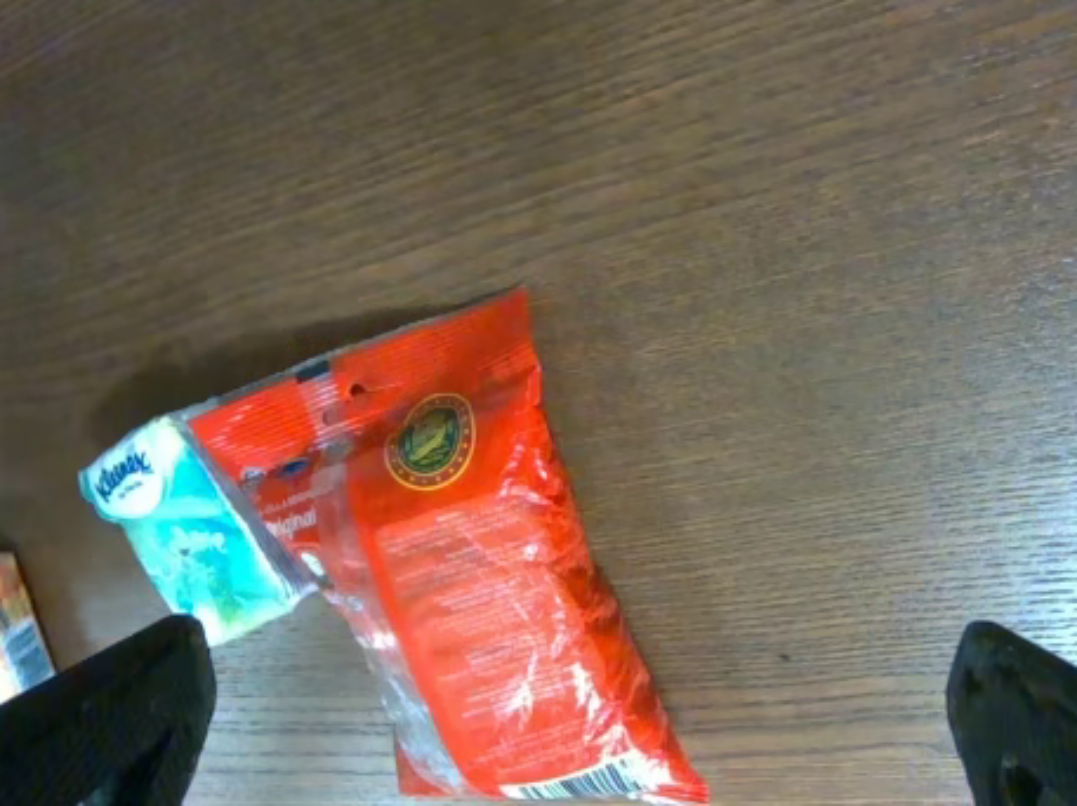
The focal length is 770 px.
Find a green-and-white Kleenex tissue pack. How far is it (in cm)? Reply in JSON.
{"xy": [232, 580], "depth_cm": 23.9}
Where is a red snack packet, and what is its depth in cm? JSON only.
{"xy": [387, 441], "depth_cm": 21.7}
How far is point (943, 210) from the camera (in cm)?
18.5
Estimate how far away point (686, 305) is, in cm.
20.9
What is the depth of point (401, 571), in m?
0.21
